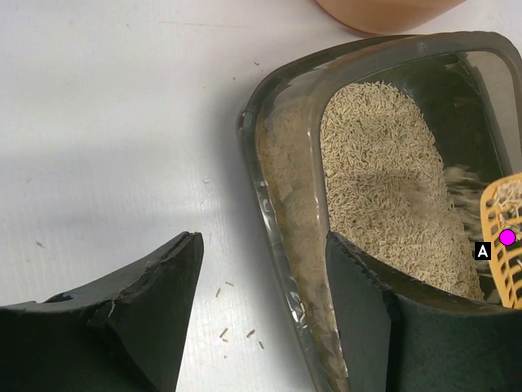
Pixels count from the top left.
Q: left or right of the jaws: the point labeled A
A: Right, that's it.
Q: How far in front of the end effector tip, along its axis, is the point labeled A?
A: Roughly 3.1cm.
